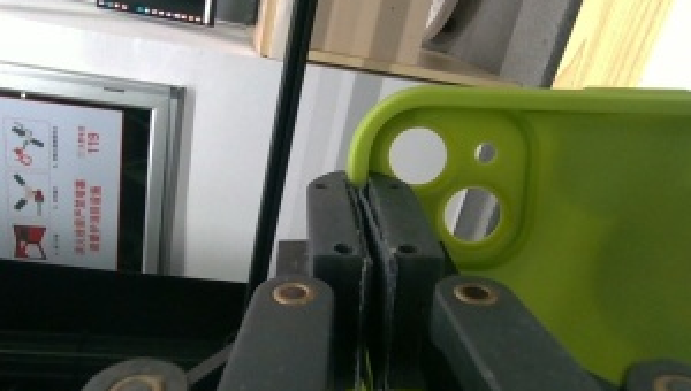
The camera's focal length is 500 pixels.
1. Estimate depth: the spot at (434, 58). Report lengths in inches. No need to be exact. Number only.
61
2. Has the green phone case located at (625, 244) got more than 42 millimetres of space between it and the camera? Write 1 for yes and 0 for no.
1
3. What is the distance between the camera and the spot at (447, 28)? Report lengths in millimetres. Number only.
1860
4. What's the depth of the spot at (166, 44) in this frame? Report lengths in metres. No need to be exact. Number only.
1.13
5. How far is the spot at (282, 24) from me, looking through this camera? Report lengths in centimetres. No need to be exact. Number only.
118
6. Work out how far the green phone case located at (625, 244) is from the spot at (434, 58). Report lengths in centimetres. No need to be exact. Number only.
153
